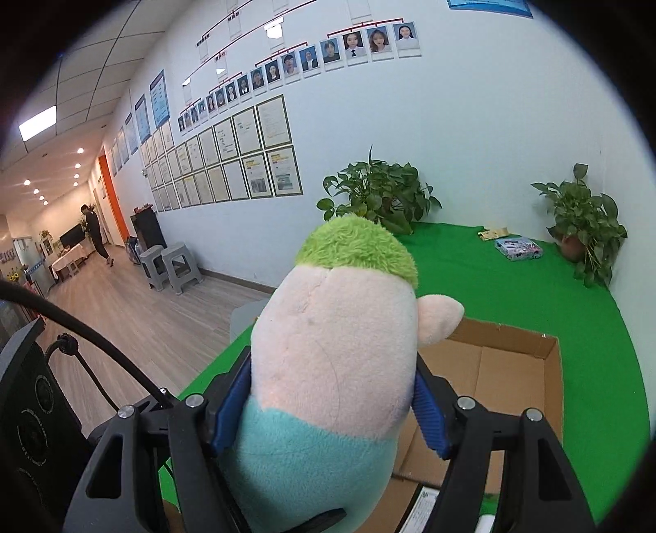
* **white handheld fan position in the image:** no white handheld fan visible
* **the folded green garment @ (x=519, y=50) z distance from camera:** no folded green garment in view
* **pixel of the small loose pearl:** not in the image
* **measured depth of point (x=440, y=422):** 2.6 inches
